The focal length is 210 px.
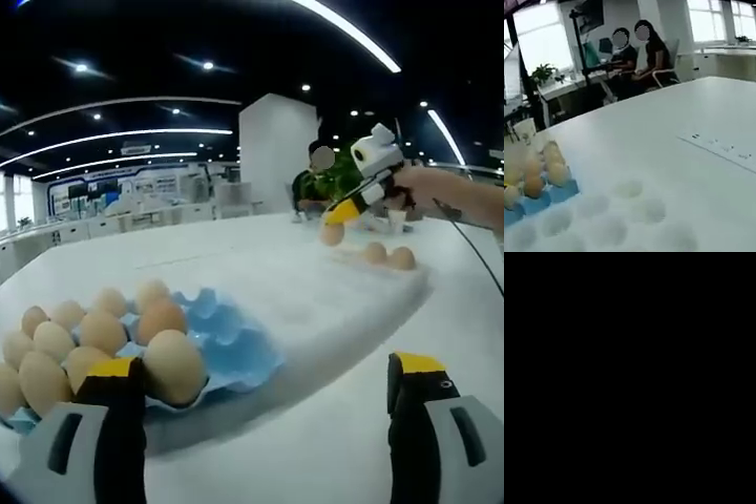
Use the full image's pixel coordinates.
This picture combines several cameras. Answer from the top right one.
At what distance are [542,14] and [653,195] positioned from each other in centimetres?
481.0

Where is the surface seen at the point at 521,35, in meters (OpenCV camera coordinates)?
(-2.271, -1.984, 3.726)

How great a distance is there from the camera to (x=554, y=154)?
14.62 inches

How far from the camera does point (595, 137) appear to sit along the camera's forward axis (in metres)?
0.55

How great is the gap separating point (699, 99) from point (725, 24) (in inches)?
258.08

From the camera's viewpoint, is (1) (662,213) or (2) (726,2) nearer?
(1) (662,213)

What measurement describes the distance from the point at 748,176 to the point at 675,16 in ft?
14.61

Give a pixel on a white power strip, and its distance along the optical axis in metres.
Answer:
[749,164], 0.305 metres

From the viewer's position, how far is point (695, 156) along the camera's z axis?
370 millimetres

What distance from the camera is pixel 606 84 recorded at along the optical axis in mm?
2324

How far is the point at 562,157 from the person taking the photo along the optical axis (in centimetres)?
36.8

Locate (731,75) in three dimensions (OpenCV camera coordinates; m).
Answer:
(1.476, -0.809, 2.828)

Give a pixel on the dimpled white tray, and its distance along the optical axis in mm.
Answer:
(608,230), 207 mm

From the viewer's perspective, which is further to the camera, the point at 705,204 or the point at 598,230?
the point at 705,204

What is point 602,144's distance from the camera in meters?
0.50

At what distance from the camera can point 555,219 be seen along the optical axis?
0.24m

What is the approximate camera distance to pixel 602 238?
0.20 meters

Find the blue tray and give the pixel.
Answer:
[539,202]

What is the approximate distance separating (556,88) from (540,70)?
3.420 ft

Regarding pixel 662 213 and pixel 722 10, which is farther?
pixel 722 10
